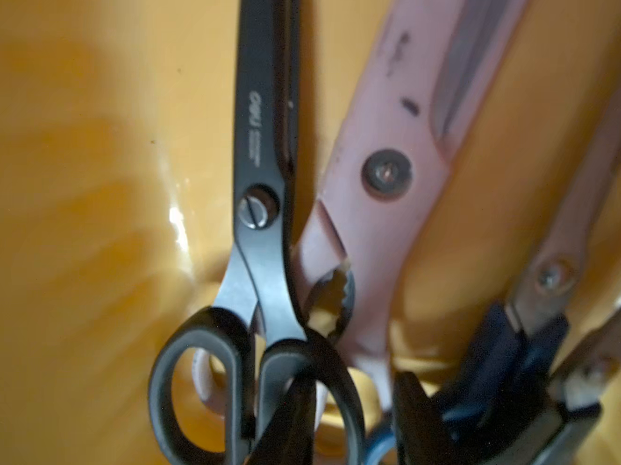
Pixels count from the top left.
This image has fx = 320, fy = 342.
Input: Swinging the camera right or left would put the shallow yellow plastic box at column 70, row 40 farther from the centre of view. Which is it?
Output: right
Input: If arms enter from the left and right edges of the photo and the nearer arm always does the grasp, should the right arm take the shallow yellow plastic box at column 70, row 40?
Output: no
